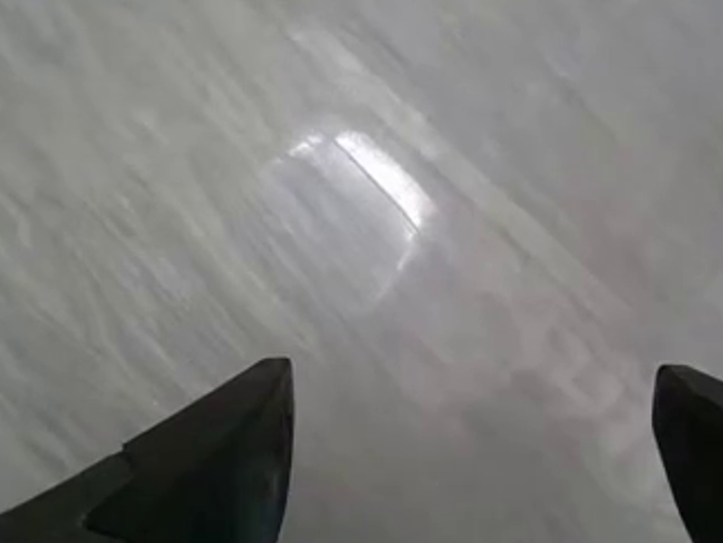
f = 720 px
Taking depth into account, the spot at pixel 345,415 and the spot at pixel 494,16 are 9.0 cm apart.
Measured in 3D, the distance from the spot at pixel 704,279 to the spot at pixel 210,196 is 10.3 cm.
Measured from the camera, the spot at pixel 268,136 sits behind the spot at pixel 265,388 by 5.2 cm.
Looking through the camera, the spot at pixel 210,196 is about 14.4 cm away.
